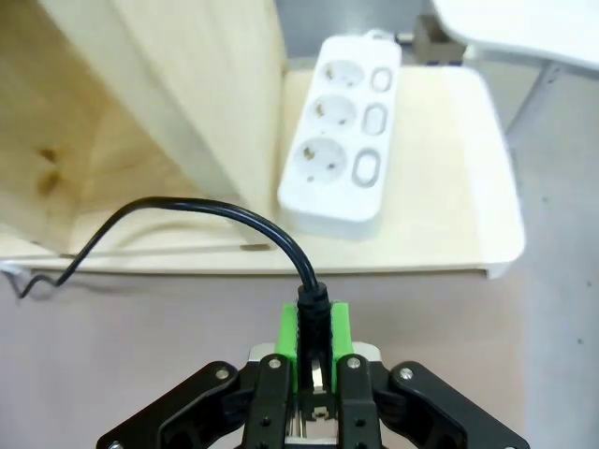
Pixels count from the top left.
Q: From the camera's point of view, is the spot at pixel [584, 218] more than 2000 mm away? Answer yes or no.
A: no
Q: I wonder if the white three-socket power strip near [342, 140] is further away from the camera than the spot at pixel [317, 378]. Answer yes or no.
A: yes
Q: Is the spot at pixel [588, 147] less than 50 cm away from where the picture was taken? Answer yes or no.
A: no
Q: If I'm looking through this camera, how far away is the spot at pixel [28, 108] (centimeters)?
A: It's roughly 20.8 cm from the lens.
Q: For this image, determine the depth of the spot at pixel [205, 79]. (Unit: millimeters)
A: That's 122 mm.
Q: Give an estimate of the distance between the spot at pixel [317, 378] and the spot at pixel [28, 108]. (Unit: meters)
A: Best guess: 0.301 m.
